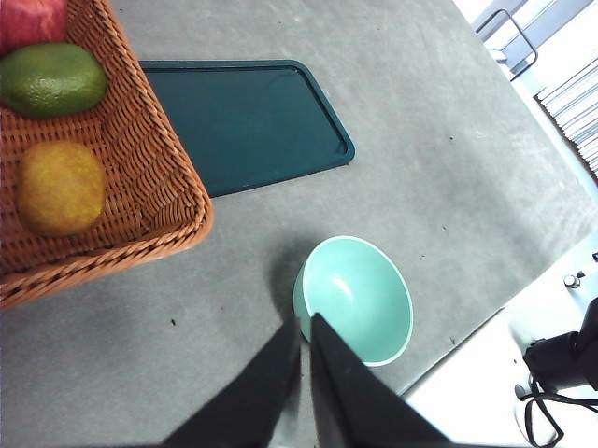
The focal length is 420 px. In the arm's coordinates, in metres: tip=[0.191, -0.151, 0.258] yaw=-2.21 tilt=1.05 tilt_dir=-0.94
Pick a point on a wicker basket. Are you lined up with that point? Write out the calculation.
Wicker basket: at (159, 214)
Spot straight below the gripper: (151, 446)
Error right in the image ≈ -0.035 m
Error up in the image ≈ 0.162 m
Image right, in the arm's axes = (cos(yaw), sin(yaw)) = (cos(-2.21), sin(-2.21)) = (-0.597, -0.803)
Image up, in the arm's axes = (-sin(yaw), cos(yaw)) = (0.803, -0.597)
Move = error right × image right + error up × image up = -0.035 × (-0.597, -0.803) + 0.162 × (0.803, -0.597) = (0.151, -0.069) m
Goal = tip + move = (0.191, -0.151) + (0.151, -0.069) = (0.342, -0.220) m
Distance to move = √(0.151² + (-0.069)²) = 0.166 m
Lined up (within 0.02 m)? 0.166 ≥ 0.02, so no
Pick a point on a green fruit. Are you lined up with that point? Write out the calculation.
Green fruit: at (49, 79)
Spot straight below the gripper: (151, 446)
Error right in the image ≈ -0.137 m
Error up in the image ≈ 0.226 m
Image right, in the arm's axes = (cos(yaw), sin(yaw)) = (cos(-2.21), sin(-2.21)) = (-0.597, -0.803)
Image up, in the arm's axes = (-sin(yaw), cos(yaw)) = (0.803, -0.597)
Move = error right × image right + error up × image up = -0.137 × (-0.597, -0.803) + 0.226 × (0.803, -0.597) = (0.263, -0.025) m
Goal = tip + move = (0.191, -0.151) + (0.263, -0.025) = (0.454, -0.176) m
Distance to move = √(0.263² + (-0.025)²) = 0.264 m
Lined up (within 0.02 m)? 0.264 ≥ 0.02, so no
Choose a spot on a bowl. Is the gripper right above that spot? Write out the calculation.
Bowl: at (348, 282)
Spot straight below the gripper: (151, 446)
Error right in the image ≈ 0.161 m
Error up in the image ≈ 0.159 m
Image right, in the arm's axes = (cos(yaw), sin(yaw)) = (cos(-2.21), sin(-2.21)) = (-0.597, -0.803)
Image up, in the arm's axes = (-sin(yaw), cos(yaw)) = (0.803, -0.597)
Move = error right × image right + error up × image up = 0.161 × (-0.597, -0.803) + 0.159 × (0.803, -0.597) = (0.032, -0.224) m
Goal = tip + move = (0.191, -0.151) + (0.032, -0.224) = (0.223, -0.375) m
Distance to move = √(0.032² + (-0.224)²) = 0.226 m
Lined up (within 0.02 m)? 0.226 ≥ 0.02, so no
